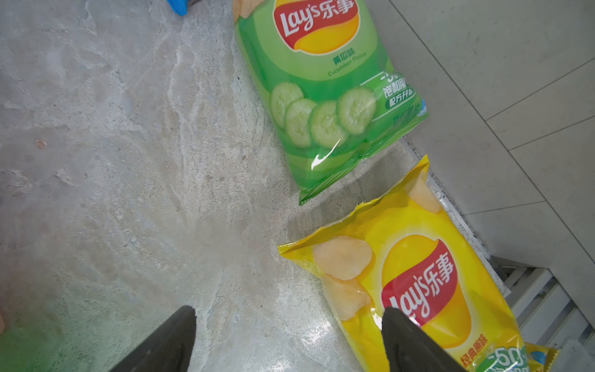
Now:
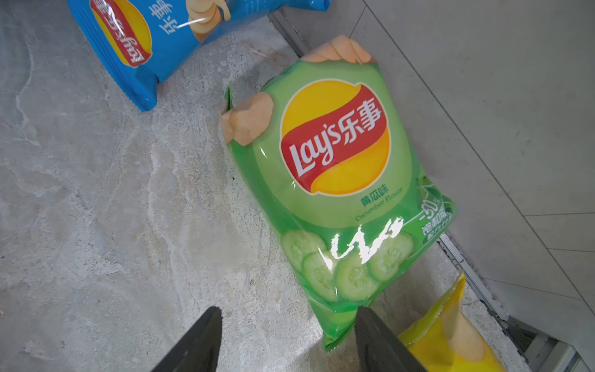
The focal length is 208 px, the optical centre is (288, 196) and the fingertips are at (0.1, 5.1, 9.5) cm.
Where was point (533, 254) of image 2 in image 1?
[499, 164]
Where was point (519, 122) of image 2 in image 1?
[468, 22]
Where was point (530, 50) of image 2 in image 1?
out of view
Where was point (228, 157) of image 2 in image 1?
[236, 62]
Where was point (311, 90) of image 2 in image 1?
out of view
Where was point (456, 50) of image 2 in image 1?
out of view
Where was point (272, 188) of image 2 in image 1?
[264, 46]
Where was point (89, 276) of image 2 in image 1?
[115, 130]
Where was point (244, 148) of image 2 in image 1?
[246, 19]
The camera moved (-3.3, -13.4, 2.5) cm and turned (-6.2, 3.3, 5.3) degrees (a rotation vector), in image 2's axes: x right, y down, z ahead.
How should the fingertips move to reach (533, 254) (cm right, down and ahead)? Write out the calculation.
Match in image 1: (499, 164)
Lens distortion: small
Without the rotation = (499, 164) rotated by (6.2, -3.3, -5.3) degrees = (477, 124)
Disparity in y = 124 - 254 = -130 px
Pixels from centre = 124 - 196 = -72 px
Depth = (focal length · move down - pixels from centre · move ahead) / disparity = (208 · (-13.4) - (-72) · 2.5) / (-130) = (-2787.2 - (-180)) / (-130) = -2607.2 / (-130) = 20.1 cm
Right of the camera ≈ 23.7 cm
Down from the camera ≈ 5.2 cm
Offset = (right, down, depth) - fingertips = (23.7, 5.2, 20.1) - (0.1, 5.1, 9.5) = (23.6, 0.1, 10.6) cm
Between the fingers? no
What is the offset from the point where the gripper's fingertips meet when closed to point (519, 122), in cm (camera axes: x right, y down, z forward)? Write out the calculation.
Match in image 1: (468, 22)
Lens distortion: small
Without the rotation = (468, 22) rotated by (6.2, -3.3, -5.3) degrees = (447, -27)
Disparity in y = -27 - 122 = -149 px
Pixels from centre = -27 - 196 = -223 px
Depth = (focal length · move down - pixels from centre · move ahead) / disparity = (208 · (-13.4) - (-223) · 2.5) / (-149) = (-2787.2 - (-557.5)) / (-149) = -2229.7 / (-149) = 15.0 cm
Right of the camera ≈ 16.7 cm
Down from the camera ≈ -5.0 cm
Offset = (right, down, depth) - fingertips = (16.7, -5.0, 15.0) - (0.1, 5.1, 9.5) = (16.6, -10.1, 5.5) cm
Between the fingers? no
